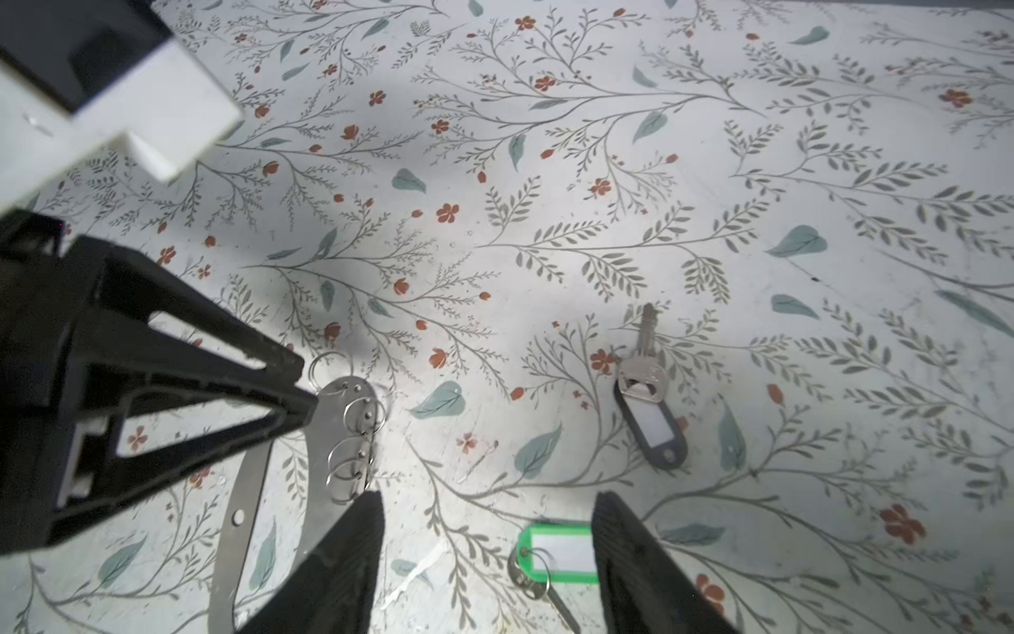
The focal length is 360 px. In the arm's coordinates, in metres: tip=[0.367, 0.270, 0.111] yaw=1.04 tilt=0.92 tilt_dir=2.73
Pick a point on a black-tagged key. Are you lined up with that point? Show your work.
Black-tagged key: at (650, 417)
Where the gripper would land if lowered vertically: (517, 500)
Offset right in the picture: about 0.072 m
Offset up in the picture: about 0.036 m
Picture right, in the arm's axes = (cos(yaw), sin(yaw)) = (cos(1.04), sin(1.04)) = (0.506, 0.862)
Picture up, in the arm's axes = (-sin(yaw), cos(yaw)) = (-0.862, 0.506)
Move = offset right * picture right + offset up * picture up = 0.072 * (0.506, 0.862) + 0.036 * (-0.862, 0.506) = (0.005, 0.080) m
Target = tip + move = (0.367, 0.270) + (0.005, 0.080) = (0.372, 0.350) m
Distance to move = sqrt(0.005^2 + 0.080^2) = 0.080 m
Lined up (within 0.02 m)? 0.080 >= 0.02, so no
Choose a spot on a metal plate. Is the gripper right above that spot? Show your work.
Metal plate: at (329, 434)
Where the gripper would land if lowered vertically: (517, 500)
Offset right in the picture: about -0.109 m
Offset up in the picture: about 0.033 m
Picture right, in the arm's axes = (cos(yaw), sin(yaw)) = (cos(1.04), sin(1.04)) = (0.506, 0.862)
Picture up, in the arm's axes = (-sin(yaw), cos(yaw)) = (-0.862, 0.506)
Move = offset right * picture right + offset up * picture up = -0.109 * (0.506, 0.862) + 0.033 * (-0.862, 0.506) = (-0.084, -0.077) m
Target = tip + move = (0.367, 0.270) + (-0.084, -0.077) = (0.283, 0.193) m
Distance to move = sqrt((-0.084)^2 + (-0.077)^2) = 0.114 m
Lined up (within 0.02 m)? 0.114 >= 0.02, so no
